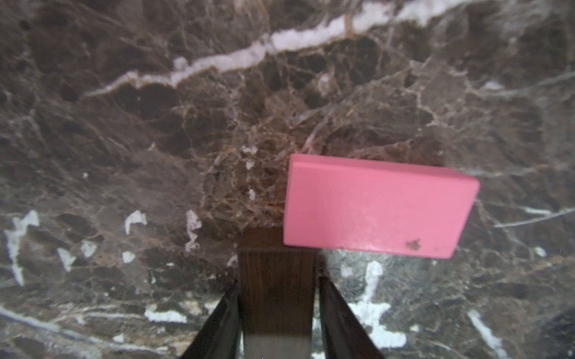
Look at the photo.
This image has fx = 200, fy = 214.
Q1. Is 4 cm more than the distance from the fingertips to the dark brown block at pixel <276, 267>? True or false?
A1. True.

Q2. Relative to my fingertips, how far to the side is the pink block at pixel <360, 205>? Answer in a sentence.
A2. The lateral offset of the pink block at pixel <360, 205> from the gripper fingertips is 0.026 m to the right.

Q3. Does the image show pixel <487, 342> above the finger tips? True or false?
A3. False.

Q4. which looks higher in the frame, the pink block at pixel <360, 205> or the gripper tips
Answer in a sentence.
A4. In the frame, the pink block at pixel <360, 205> appears higher than the gripper tips.

